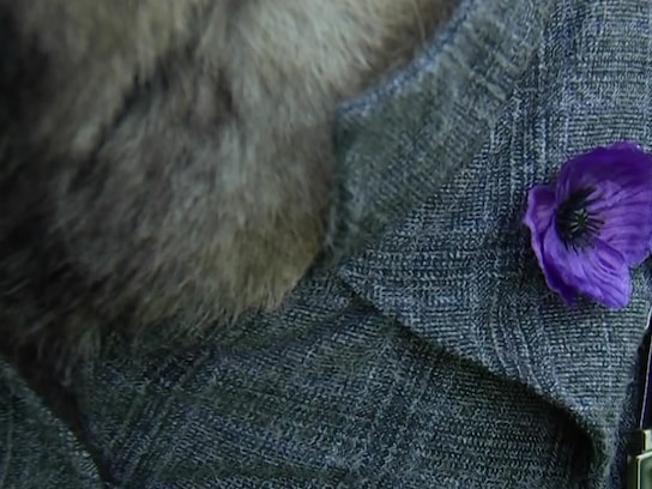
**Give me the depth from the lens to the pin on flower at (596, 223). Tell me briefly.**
Close to 73.4cm.

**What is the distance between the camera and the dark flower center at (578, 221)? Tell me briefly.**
Its depth is about 73.2cm.

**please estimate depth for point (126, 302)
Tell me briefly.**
Around 68.8cm.

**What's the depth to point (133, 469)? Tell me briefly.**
It's roughly 73.5cm from the lens.

